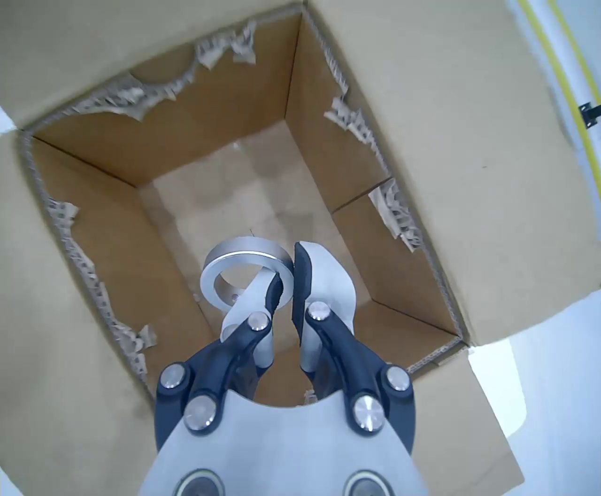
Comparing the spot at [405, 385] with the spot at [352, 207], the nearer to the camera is the spot at [405, 385].
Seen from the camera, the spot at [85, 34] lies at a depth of 13.4 centimeters.
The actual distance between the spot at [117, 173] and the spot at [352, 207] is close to 26.5 centimeters.
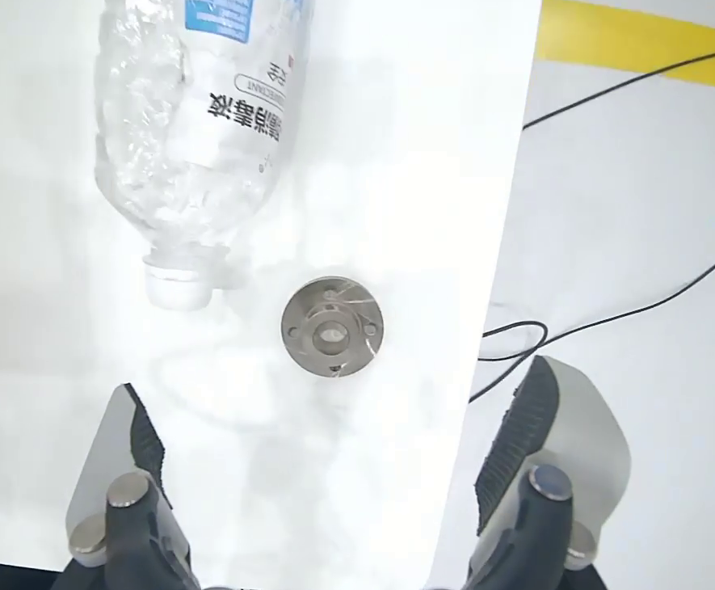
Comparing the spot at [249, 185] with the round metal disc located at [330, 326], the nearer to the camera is the spot at [249, 185].
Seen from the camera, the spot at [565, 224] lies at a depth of 81.8 centimeters.
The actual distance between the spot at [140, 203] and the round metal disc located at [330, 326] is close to 10.5 centimeters.
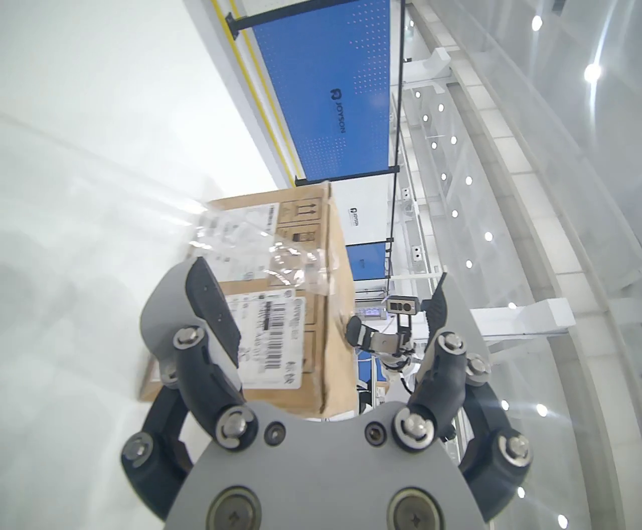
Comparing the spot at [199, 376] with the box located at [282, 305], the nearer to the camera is the spot at [199, 376].
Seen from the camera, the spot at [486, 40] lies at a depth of 523.8 centimeters.
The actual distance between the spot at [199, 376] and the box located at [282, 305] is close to 14.5 centimeters.
